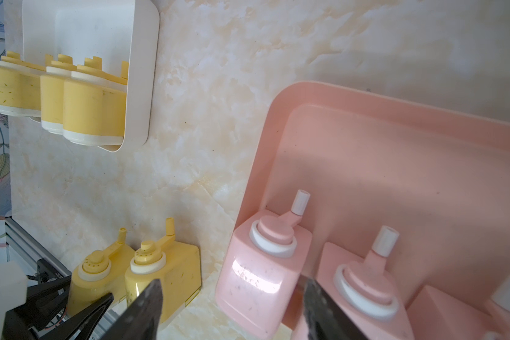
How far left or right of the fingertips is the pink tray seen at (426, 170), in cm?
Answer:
The side-to-side move that centers the gripper on the pink tray seen at (426, 170) is 14.5 centimeters to the right.
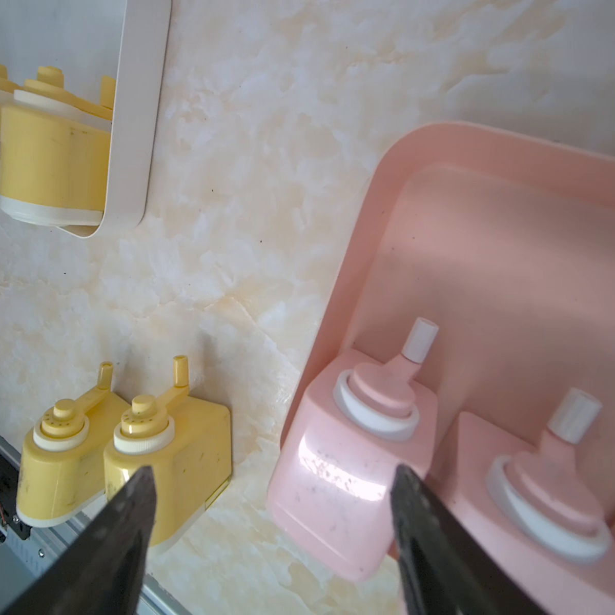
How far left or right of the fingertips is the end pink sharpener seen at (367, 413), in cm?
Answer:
The side-to-side move that centers the gripper on the end pink sharpener seen at (367, 413) is 3.5 centimeters to the right.
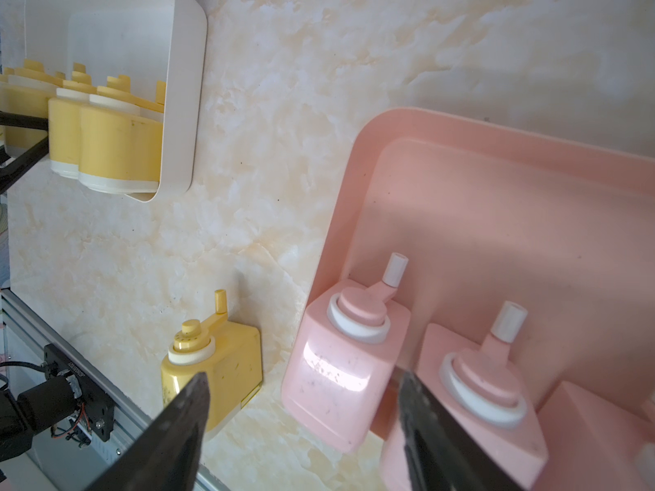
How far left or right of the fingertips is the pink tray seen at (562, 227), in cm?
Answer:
The side-to-side move that centers the gripper on the pink tray seen at (562, 227) is 14.5 centimeters to the right.
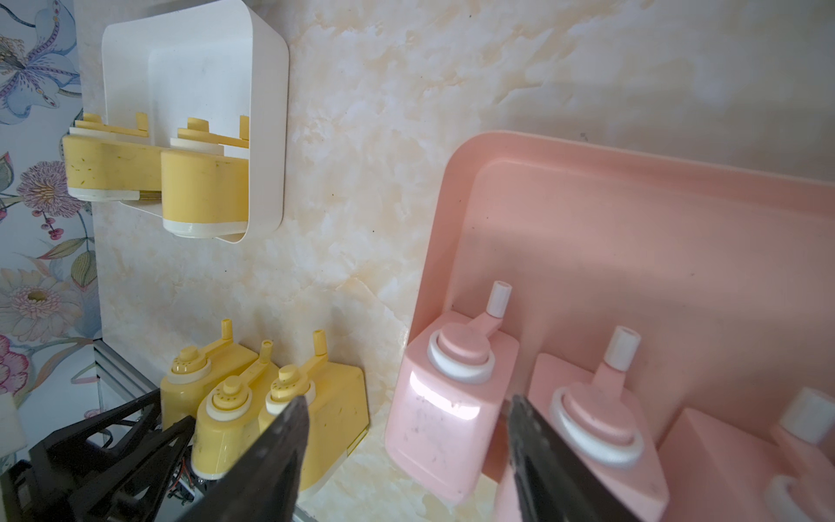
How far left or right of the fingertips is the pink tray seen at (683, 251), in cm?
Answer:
The side-to-side move that centers the gripper on the pink tray seen at (683, 251) is 14.3 centimeters to the right.
